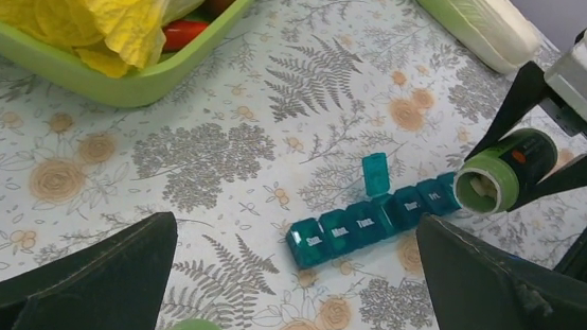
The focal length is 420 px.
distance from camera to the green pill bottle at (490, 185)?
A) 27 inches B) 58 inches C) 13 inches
C)

